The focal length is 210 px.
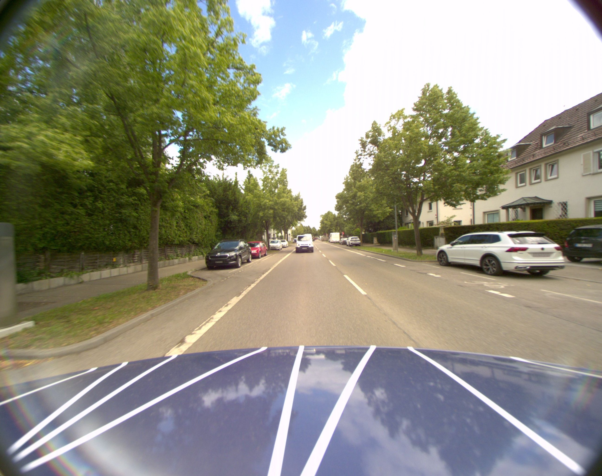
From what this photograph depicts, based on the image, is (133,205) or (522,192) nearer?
(133,205)

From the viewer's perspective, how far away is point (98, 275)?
8.25 m

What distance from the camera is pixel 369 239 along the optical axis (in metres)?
38.3

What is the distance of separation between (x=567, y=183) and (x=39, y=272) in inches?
1083

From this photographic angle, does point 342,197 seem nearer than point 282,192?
No

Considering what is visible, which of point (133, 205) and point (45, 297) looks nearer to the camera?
point (45, 297)

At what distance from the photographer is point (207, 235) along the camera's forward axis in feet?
53.0

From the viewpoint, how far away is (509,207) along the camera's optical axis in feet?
55.1

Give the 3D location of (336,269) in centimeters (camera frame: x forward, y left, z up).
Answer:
(1105, -179, -152)

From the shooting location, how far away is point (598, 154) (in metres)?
12.9

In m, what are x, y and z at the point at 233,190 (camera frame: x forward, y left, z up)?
(17.81, 5.76, 4.15)

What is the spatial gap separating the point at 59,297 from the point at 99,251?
2366 millimetres

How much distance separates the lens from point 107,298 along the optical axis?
5.94m

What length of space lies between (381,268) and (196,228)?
1216 cm

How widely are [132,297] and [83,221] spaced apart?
3784mm

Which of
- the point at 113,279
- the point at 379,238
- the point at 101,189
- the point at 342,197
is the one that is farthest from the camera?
the point at 379,238

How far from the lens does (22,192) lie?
18.9 feet

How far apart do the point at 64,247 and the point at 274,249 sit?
22.5 meters

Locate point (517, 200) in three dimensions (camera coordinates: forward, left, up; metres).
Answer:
(17.82, -18.13, 3.35)

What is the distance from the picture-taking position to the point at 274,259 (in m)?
17.6

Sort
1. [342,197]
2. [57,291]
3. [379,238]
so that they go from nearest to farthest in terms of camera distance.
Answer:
[57,291], [342,197], [379,238]

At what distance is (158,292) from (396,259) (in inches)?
544

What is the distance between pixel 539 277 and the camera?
7603 millimetres
